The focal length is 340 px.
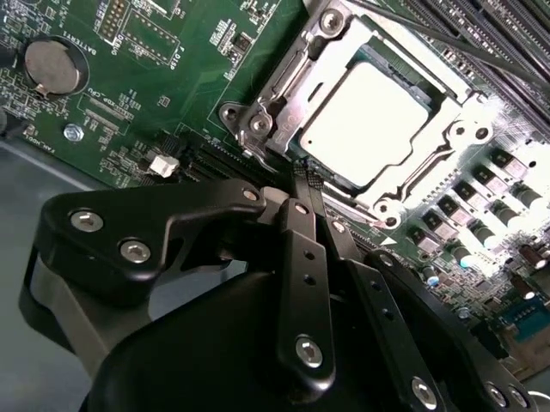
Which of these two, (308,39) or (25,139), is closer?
(308,39)

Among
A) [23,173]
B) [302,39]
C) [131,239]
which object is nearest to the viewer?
[131,239]

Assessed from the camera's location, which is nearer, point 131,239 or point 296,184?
point 131,239

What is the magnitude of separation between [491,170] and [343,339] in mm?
124

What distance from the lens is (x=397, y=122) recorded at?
0.138 m

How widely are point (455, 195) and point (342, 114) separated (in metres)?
0.073

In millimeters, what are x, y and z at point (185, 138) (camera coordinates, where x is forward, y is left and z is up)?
(140, 37, 27)

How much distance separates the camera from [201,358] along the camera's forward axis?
2.40 inches

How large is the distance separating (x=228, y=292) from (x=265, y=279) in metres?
0.012

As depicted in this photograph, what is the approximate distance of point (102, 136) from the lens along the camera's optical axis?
15.0cm

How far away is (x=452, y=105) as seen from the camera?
5.34 inches

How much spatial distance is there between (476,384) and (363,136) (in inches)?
3.74

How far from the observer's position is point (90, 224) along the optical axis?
7.2 cm

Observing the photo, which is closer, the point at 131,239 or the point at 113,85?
the point at 131,239

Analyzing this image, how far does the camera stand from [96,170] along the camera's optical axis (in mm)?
158

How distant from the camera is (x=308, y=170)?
0.496 feet

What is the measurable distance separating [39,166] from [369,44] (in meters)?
0.147

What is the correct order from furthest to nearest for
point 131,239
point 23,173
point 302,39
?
point 23,173
point 302,39
point 131,239

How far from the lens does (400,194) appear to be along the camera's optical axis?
0.159 meters

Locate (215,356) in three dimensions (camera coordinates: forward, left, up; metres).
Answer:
(0.062, 0.011, -0.028)

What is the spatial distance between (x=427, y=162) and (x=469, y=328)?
0.125 metres

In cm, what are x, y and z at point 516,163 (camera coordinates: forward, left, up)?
(14.7, -10.6, 1.8)

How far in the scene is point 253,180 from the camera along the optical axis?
15.9 cm
